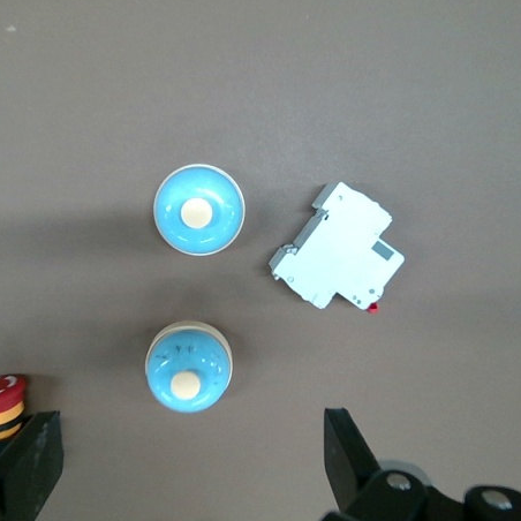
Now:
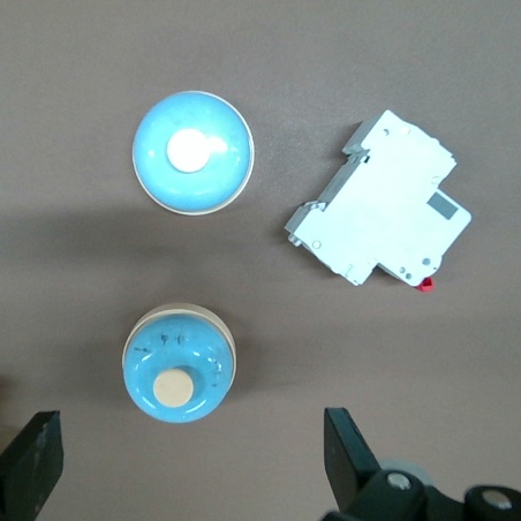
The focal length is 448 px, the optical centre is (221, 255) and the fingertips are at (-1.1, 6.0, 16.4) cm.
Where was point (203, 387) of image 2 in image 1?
[207, 385]
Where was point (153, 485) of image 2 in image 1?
[169, 462]
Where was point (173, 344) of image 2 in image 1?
[185, 352]
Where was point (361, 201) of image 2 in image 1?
[324, 247]
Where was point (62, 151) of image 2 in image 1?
[101, 206]
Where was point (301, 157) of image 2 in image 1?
[280, 210]
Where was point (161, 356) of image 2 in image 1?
[176, 362]
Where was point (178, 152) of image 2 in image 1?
[188, 215]
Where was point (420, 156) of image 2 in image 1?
[365, 215]
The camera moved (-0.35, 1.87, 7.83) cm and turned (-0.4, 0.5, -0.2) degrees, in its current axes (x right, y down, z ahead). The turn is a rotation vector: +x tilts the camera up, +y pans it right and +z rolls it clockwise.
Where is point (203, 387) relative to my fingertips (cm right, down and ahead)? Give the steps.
Match in image 1: (207, 385)
Lens distortion: small
With the camera's turn undone = (207, 385) rotated by (0.4, -0.5, 0.2) degrees = (203, 382)
Disparity in y = 382 - 387 = -5 px, too small to triangulate
Depth ~ 22.4 cm
Right of the camera = (x - centre x) * depth / focal length = (203 - 221) * 22.4 / 448 = -0.9 cm
Down from the camera = (y - centre y) * depth / focal length = (387 - 255) * 22.4 / 448 = 6.6 cm
From the fingertips = (right, down, depth) - fingertips = (-0.9, 6.6, 22.4) - (-1.1, 6.0, 16.4) = (0.2, 0.6, 6.0) cm
Is that point where the fingertips would close? no
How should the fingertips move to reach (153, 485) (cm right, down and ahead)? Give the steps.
Match in image 1: (169, 462)
Lens distortion: small
With the camera's turn undone = (169, 462) rotated by (0.4, -0.5, 0.2) degrees = (164, 458)
Disparity in y = 458 - 485 = -27 px
Pixels from centre = 458 - 255 = 203 px
Depth = (focal length * move down - pixels from centre * move ahead) / disparity = (448 * 1.87 - 203 * 7.83) / (-27) = (837.76 - 1589.49) / (-27) = -751.73 / (-27) = 27.8 cm
Right of the camera ~ -4.3 cm
Down from the camera ~ 14.4 cm
From the fingertips = (right, down, depth) - fingertips = (-4.3, 14.4, 27.8) - (-1.1, 6.0, 16.4) = (-3.2, 8.4, 11.4) cm
Is that point where the fingertips would close? no
